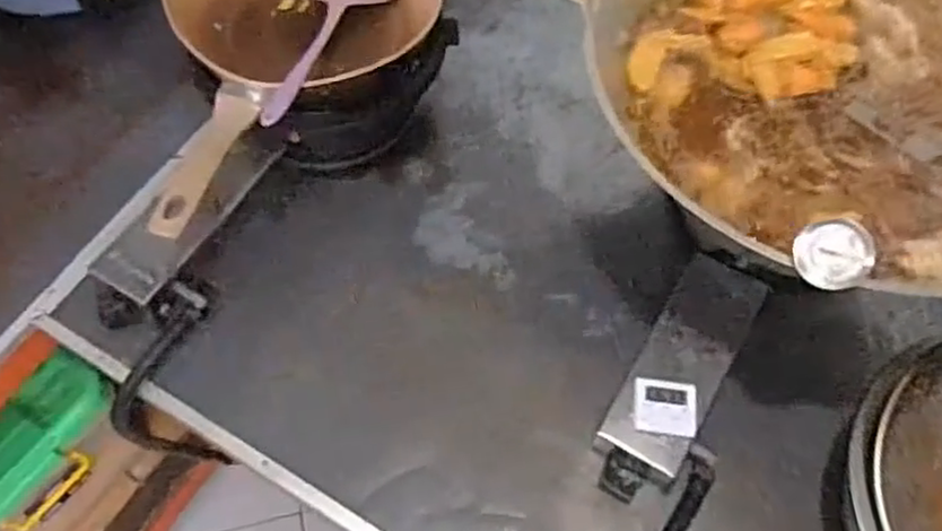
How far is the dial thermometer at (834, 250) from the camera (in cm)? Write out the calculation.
Edge pixels: (792, 255), (876, 255)
Real size ≈ 6.2 cm
Size in the image = 876 − 792 = 84 px
Focal length ≈ 760 px
Depth = focal length × real size ÷ size in the image = 760 × 6.2 ÷ 84 = 56.1 cm
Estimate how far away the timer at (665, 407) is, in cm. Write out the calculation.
Edge pixels: (633, 407), (697, 407)
Real size ≈ 6.2 cm
Size in the image = 697 − 633 = 64 px
Depth = focal length × real size ÷ size in the image = 760 × 6.2 ÷ 64 = 73.6 cm
